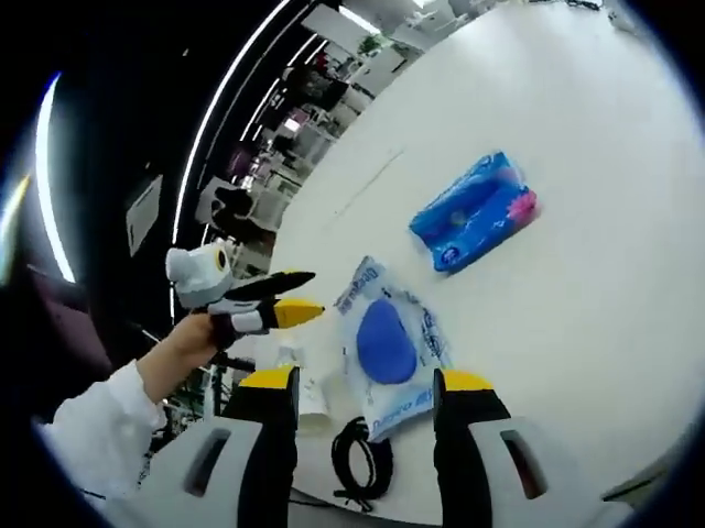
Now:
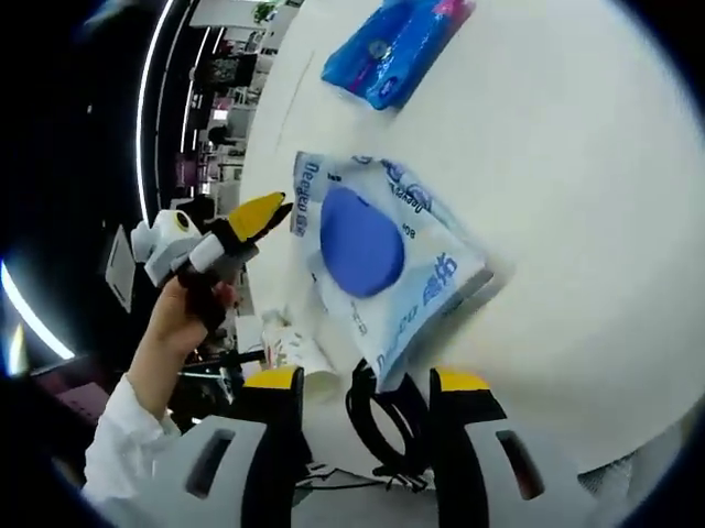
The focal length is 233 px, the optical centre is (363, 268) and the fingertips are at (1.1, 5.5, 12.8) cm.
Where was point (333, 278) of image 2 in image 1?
[359, 359]
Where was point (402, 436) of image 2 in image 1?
[369, 474]
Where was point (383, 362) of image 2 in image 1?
[378, 425]
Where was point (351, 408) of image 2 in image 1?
[336, 448]
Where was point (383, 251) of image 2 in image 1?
[401, 362]
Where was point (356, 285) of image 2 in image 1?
[374, 372]
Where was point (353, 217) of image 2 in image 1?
[388, 327]
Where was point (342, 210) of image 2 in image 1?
[383, 318]
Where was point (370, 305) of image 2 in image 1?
[380, 388]
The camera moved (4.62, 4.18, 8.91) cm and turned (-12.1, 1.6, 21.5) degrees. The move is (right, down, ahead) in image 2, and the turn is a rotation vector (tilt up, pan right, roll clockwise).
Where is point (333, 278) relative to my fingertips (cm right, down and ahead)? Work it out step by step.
In image 1: (359, 359)
Lens distortion: too large to triangulate
Estimated depth ~ 20.6 cm
Right of the camera = (x - centre x) * depth / focal length = (333 - 363) * 20.6 / 233 = -2.7 cm
Down from the camera = (y - centre y) * depth / focal length = (278 - 268) * 20.6 / 233 = 0.9 cm
From the fingertips = (right, down, depth) - fingertips = (-2.7, 0.9, 20.6) - (1.1, 5.5, 12.8) = (-3.8, -4.6, 7.8) cm
Is that point where the fingertips would close? no
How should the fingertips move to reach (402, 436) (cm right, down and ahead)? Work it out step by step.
In image 1: (369, 474)
Lens distortion: too large to triangulate
Estimated depth ~ 14.6 cm
Right of the camera ~ 3.1 cm
Down from the camera ~ 13.2 cm
From the fingertips = (right, down, depth) - fingertips = (3.1, 13.2, 14.6) - (1.1, 5.5, 12.8) = (2.0, 7.7, 1.8) cm
Is that point where the fingertips would close? no
